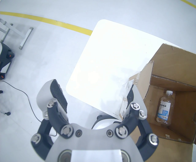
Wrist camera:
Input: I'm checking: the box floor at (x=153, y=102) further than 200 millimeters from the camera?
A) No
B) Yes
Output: B) Yes
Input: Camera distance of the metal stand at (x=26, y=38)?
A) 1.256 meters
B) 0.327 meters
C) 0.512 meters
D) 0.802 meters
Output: A) 1.256 meters
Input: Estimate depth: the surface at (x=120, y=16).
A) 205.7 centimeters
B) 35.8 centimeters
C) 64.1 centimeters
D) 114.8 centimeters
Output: D) 114.8 centimeters
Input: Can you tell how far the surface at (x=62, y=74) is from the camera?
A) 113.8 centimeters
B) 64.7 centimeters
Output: A) 113.8 centimeters
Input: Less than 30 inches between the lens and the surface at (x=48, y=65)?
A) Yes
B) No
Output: B) No
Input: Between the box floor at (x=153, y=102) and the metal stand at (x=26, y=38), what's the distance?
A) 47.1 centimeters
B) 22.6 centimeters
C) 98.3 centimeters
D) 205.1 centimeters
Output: D) 205.1 centimeters
